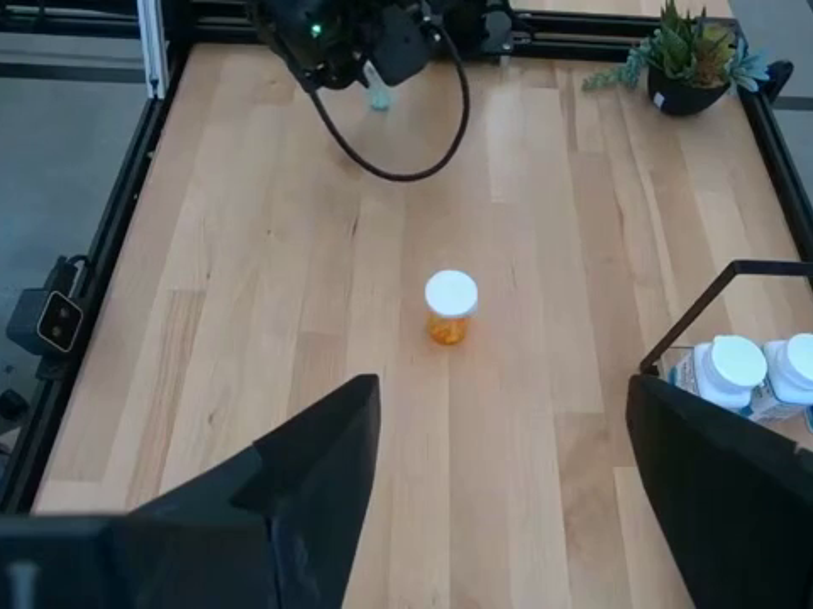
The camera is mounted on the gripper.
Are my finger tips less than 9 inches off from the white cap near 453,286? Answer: no
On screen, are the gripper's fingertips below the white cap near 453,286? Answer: yes
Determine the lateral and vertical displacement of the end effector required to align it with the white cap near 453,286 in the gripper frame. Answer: 0.3 inches to the left and 3.9 inches down
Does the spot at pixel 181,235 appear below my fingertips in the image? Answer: no
